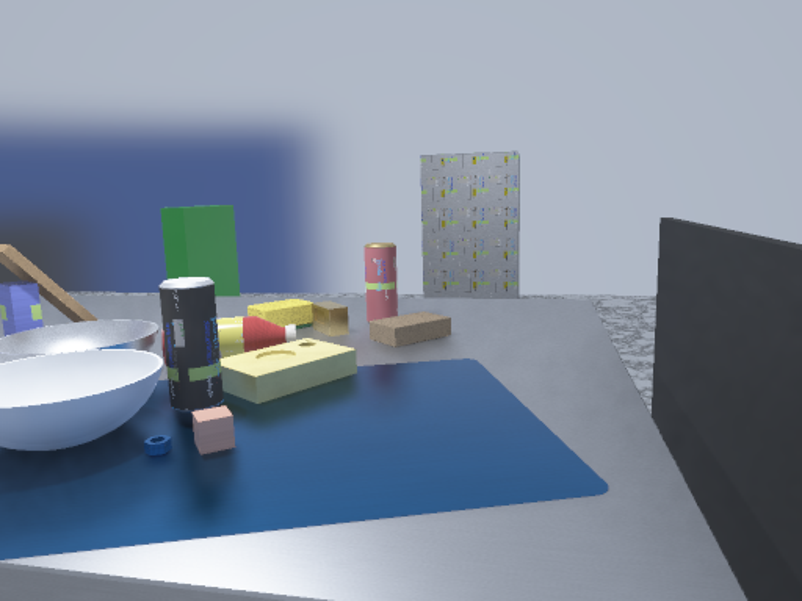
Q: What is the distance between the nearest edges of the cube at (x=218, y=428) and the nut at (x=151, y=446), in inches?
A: roughly 0.8 inches
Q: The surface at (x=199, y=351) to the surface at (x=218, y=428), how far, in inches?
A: roughly 4.5 inches
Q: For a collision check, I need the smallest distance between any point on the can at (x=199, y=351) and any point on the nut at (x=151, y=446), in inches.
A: roughly 3.0 inches
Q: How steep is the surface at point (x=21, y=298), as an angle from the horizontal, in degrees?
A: roughly 90°
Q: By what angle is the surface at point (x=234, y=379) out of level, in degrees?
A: roughly 89°
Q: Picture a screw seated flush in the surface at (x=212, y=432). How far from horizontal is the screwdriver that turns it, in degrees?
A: roughly 0°
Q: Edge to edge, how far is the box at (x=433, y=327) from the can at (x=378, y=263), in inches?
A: roughly 2.4 inches
